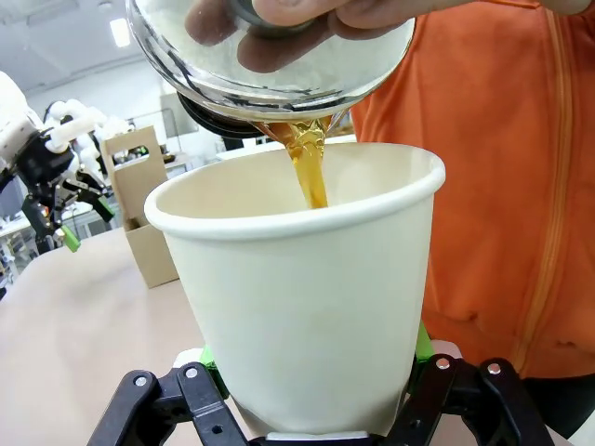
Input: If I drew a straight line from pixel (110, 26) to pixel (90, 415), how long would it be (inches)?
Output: Approximately 181.6 inches.
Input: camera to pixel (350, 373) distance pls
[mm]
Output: It's about 76 millimeters away.
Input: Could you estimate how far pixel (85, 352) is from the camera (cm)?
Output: Depth: 32.5 centimeters.
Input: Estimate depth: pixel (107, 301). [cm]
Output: 43.6 centimeters from the camera.
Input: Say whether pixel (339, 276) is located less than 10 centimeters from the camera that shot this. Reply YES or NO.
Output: YES
